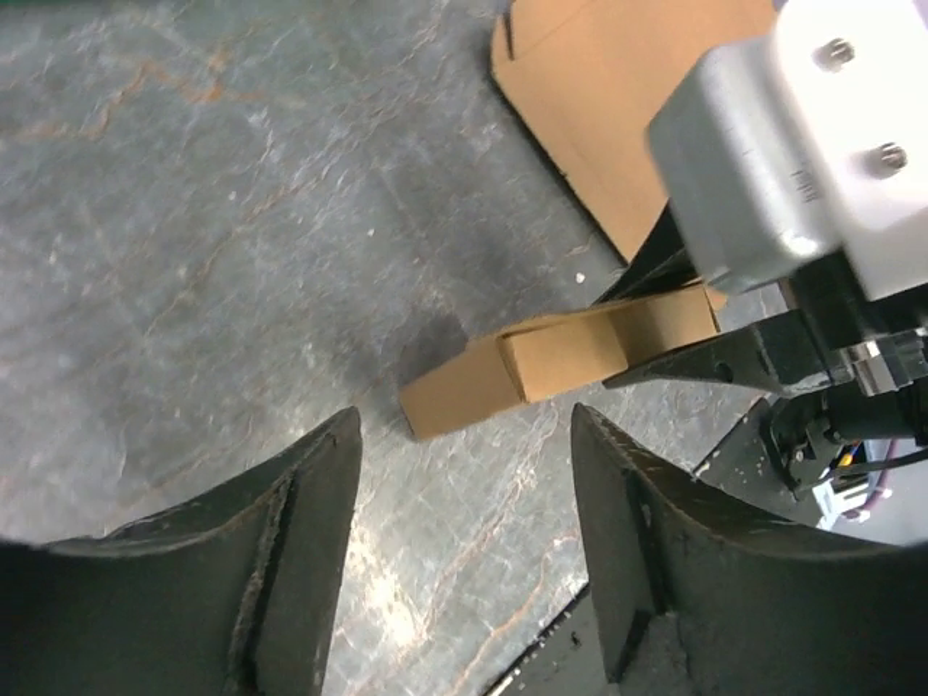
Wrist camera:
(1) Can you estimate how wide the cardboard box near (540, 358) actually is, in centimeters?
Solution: 2.9 cm.
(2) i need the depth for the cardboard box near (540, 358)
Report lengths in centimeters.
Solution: 20.7 cm.
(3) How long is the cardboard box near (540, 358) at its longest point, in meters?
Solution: 0.154 m.
